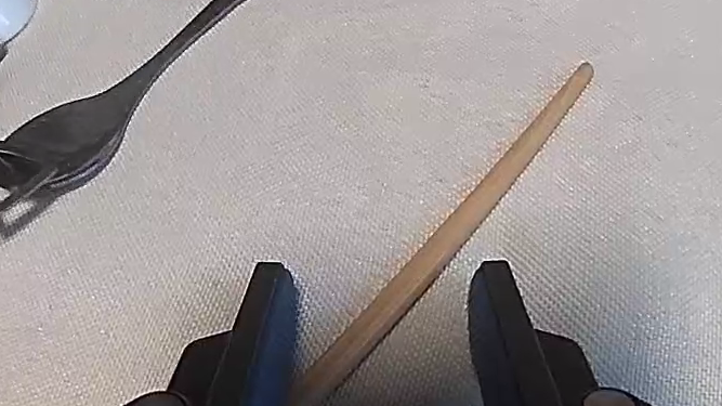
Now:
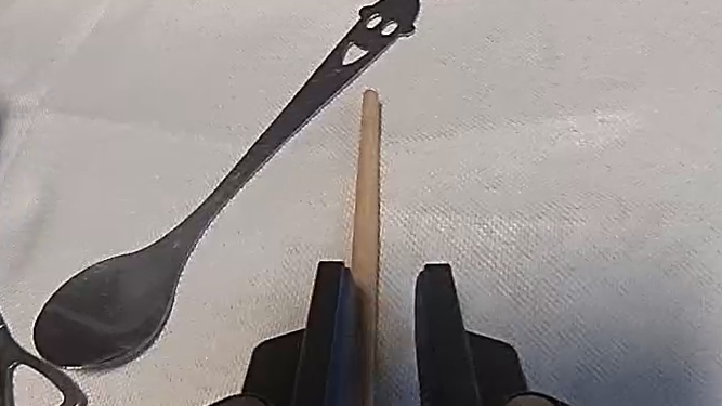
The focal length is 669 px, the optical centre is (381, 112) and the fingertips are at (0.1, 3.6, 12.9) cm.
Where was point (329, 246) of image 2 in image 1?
[272, 92]
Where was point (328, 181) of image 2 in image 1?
[275, 40]
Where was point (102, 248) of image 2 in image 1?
[62, 94]
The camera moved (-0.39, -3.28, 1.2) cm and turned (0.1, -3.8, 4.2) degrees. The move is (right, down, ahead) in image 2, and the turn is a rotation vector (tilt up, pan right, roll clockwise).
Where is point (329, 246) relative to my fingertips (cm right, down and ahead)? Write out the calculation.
In image 1: (272, 92)
Lens distortion: small
With the camera's turn undone = (272, 92) rotated by (-0.1, 3.8, -4.2) degrees = (316, 100)
Shift in y = 100 − 246 = -146 px
Pixels from centre = 100 − 112 = -12 px
Depth = (focal length × move down − pixels from centre × move ahead) / shift = (669 × (-3.28) − (-12) × 1.2) / (-146) = (-2194.32 − (-14.4)) / (-146) = -2179.92 / (-146) = 14.9 cm
Right of the camera = (x − centre x) × depth / focal length = (329 − 381) × 14.9 / 669 = -1.2 cm
Down from the camera = (y − centre y) × depth / focal length = (246 − 112) × 14.9 / 669 = 3.0 cm
Offset = (right, down, depth) − fingertips = (-1.2, 3.0, 14.9) − (0.1, 3.6, 12.9) = (-1.3, -0.6, 2.0) cm
Is that point where the fingertips would close? no
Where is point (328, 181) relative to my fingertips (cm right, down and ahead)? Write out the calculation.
In image 1: (275, 40)
Lens distortion: small
With the camera's turn undone = (275, 40) rotated by (-0.1, 3.8, -4.2) degrees = (315, 48)
Shift in y = 48 − 181 = -133 px
Pixels from centre = 48 − 112 = -64 px
Depth = (focal length × move down − pixels from centre × move ahead) / shift = (669 × (-3.28) − (-64) × 1.2) / (-133) = (-2194.32 − (-76.8)) / (-133) = -2117.52 / (-133) = 15.9 cm
Right of the camera = (x − centre x) × depth / focal length = (328 − 381) × 15.9 / 669 = -1.3 cm
Down from the camera = (y − centre y) × depth / focal length = (181 − 112) × 15.9 / 669 = 1.6 cm
Offset = (right, down, depth) − fingertips = (-1.3, 1.6, 15.9) − (0.1, 3.6, 12.9) = (-1.4, -2.0, 3.0) cm
Is that point where the fingertips would close? no
